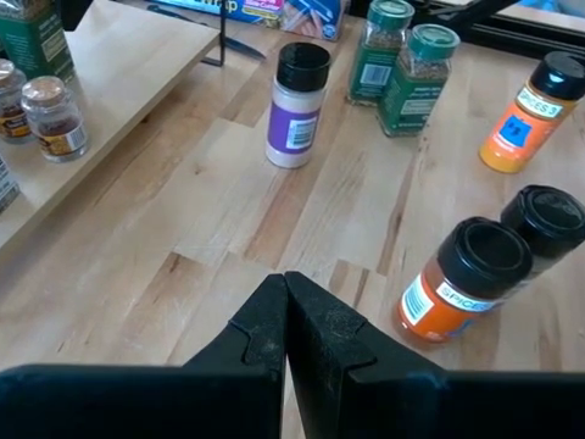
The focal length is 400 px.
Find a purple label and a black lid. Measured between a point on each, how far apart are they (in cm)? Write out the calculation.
Purple label: pixel (293, 126), depth: about 36.2 cm
Black lid: pixel (304, 56), depth: about 33.2 cm
Offset across the image: about 5.2 cm
Depth offset = 36.2 - 33.2 = 3.0 cm
Total distance = sqrt(offset across the image^2 + depth offset^2) = sqrt(5.2^2 + 3.0^2) = 6.0 cm
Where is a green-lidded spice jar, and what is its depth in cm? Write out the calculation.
Position in the image: (423, 66)
Edge pixels: (393, 71), (440, 91)
Apparent size = sqrt((440 - 393)^2 + (91 - 71)^2) = 51 px
True size: about 5.1 cm
Distance from the camera = focal length * true size / apparent size = 400 * 5.1 / 51 = 40.0 cm
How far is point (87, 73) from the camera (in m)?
0.415
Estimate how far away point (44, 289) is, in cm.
31.0
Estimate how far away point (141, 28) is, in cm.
48.0
